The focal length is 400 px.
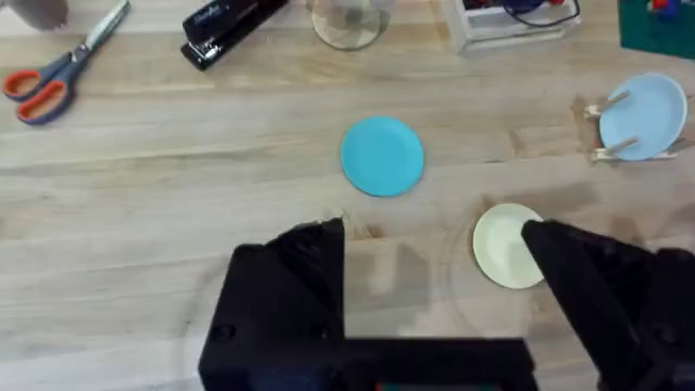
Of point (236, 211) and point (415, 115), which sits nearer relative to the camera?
point (236, 211)

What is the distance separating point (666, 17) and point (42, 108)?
3.097 ft

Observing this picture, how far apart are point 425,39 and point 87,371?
0.619 meters

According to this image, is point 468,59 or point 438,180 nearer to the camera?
point 438,180

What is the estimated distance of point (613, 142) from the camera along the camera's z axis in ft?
1.855

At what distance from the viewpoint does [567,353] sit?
0.517 meters

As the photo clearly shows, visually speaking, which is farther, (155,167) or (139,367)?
(155,167)

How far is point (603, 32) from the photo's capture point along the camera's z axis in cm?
63.6

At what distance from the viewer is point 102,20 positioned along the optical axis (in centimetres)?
54.3

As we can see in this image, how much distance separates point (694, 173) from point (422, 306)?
1.546 ft

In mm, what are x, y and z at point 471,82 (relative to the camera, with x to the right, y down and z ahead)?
(189, -175, 588)

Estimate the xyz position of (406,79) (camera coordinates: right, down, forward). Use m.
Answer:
(0.091, -0.174, 0.577)

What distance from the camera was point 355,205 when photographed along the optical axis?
0.526m

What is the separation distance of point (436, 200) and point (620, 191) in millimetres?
280

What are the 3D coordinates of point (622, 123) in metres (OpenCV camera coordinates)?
(0.389, -0.106, 0.552)

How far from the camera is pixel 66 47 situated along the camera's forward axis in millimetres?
529

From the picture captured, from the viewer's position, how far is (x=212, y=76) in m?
0.544

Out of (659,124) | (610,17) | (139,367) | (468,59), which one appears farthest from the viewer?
(610,17)

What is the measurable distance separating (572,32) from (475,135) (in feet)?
0.837

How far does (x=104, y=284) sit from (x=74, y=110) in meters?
0.229

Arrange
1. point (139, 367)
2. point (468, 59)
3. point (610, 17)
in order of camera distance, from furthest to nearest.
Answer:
point (610, 17) → point (468, 59) → point (139, 367)

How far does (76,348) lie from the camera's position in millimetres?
452

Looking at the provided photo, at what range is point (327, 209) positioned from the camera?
52.1 centimetres
